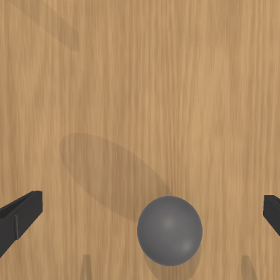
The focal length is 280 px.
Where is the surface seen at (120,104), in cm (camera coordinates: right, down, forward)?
(-1.3, -2.5, 19.7)

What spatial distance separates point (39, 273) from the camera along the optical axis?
220mm

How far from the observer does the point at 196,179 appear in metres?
0.200

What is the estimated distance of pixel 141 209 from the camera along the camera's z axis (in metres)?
0.207

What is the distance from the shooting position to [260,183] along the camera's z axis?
197 mm

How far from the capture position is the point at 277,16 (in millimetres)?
180

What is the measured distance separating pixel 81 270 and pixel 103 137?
0.329 ft

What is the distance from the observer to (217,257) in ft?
0.681

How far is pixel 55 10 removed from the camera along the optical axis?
0.191 meters

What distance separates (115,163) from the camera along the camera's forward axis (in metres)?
0.203

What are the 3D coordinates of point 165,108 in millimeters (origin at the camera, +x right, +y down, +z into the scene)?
(18, -22, 195)

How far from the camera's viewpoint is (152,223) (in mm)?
170

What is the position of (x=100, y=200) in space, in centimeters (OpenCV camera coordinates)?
(-2.8, 4.3, 20.8)

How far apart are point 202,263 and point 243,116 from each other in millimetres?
110
